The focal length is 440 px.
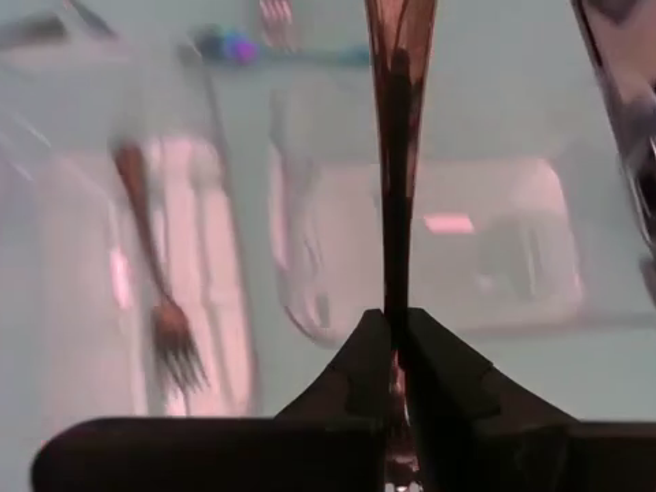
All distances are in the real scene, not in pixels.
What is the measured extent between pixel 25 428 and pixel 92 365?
5.8 cm

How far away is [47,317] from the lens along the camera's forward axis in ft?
1.105

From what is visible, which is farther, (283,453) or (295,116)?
(295,116)

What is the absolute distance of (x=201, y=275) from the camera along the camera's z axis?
0.350 metres

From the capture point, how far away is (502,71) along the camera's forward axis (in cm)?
41.8

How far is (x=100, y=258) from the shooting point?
351 millimetres

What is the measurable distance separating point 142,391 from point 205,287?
0.086 m

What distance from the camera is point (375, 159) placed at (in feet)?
1.268

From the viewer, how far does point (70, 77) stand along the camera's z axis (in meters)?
0.394

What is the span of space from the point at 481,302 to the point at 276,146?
217 millimetres

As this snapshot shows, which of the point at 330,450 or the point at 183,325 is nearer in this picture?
the point at 330,450

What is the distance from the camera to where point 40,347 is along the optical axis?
0.331 m

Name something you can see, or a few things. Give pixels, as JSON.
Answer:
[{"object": "dark fork", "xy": [398, 164]}]

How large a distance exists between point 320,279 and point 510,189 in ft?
0.613

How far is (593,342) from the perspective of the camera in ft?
1.151

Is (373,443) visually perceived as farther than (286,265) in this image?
No

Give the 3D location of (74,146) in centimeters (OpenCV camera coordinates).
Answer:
(-20.9, -8.2, 37.6)

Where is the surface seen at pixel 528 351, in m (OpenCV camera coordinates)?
(0.162, 0.086, 0.347)
